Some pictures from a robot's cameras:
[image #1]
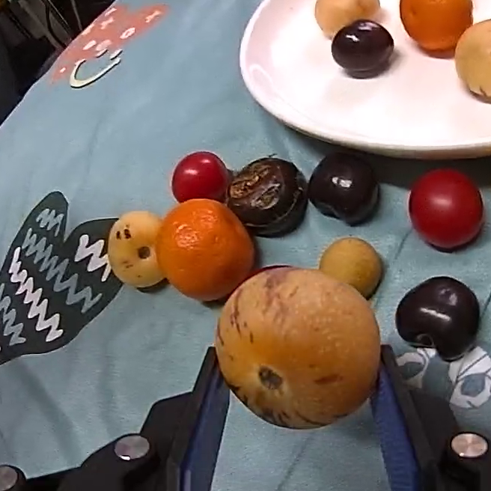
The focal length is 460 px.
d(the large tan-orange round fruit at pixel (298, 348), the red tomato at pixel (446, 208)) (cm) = 10
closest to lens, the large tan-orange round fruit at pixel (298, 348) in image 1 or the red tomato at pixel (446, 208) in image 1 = large tan-orange round fruit
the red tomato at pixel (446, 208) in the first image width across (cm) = 3
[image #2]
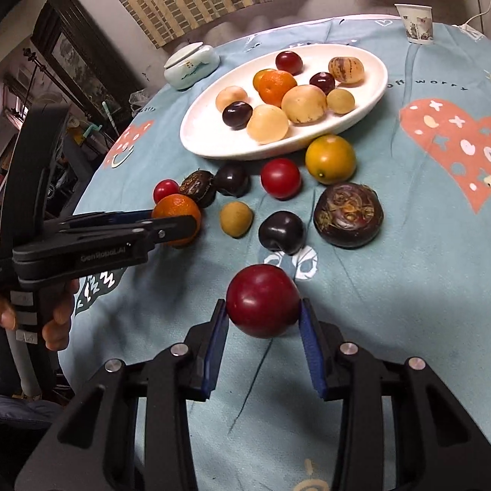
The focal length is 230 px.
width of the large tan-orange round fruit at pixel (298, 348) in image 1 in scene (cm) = 4
